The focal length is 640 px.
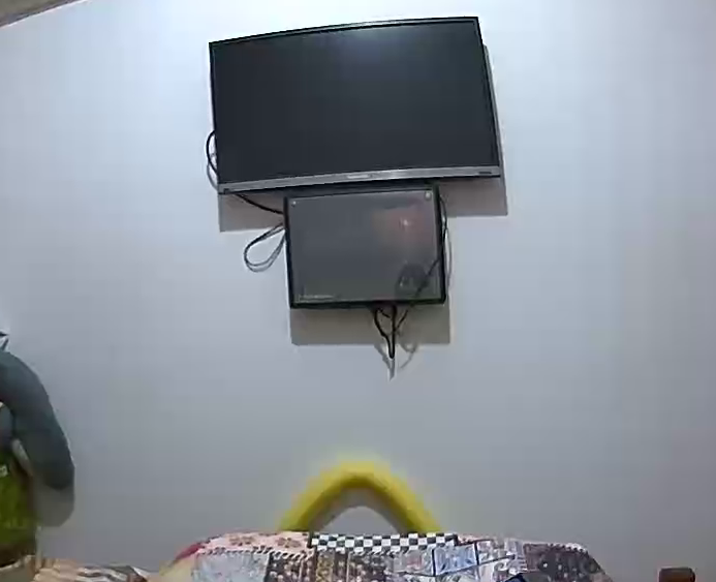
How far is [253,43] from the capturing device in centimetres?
162.2

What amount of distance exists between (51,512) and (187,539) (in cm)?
46.3

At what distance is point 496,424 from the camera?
162.1 cm

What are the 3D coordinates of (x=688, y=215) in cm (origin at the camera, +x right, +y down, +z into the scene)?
(91.1, -23.7, 158.1)

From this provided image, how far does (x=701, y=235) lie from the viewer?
1.58m

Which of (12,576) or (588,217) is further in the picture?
(588,217)

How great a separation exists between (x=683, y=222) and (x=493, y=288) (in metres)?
0.58

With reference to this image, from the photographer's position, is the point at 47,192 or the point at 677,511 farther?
the point at 47,192

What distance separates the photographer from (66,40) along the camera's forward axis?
5.735 feet

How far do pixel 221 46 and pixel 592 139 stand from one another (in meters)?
1.01

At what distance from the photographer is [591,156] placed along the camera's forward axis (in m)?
1.61

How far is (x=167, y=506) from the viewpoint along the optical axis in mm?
1691

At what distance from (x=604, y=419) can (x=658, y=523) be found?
356 mm

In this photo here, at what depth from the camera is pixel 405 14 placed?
1654 millimetres

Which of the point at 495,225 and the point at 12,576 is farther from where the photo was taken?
the point at 495,225

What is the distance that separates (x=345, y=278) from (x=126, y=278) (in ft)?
2.06

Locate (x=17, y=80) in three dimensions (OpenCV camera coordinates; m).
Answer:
(-1.037, -0.722, 1.765)

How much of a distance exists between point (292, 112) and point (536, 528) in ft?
4.14

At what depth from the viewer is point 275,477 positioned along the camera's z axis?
5.475 ft

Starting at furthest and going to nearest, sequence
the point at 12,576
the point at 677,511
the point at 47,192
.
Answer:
1. the point at 47,192
2. the point at 677,511
3. the point at 12,576

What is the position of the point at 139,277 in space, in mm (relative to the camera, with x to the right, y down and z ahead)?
(-601, -46, 1711)

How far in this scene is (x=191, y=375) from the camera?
169.1cm

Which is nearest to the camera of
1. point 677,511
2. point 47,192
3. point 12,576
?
point 12,576
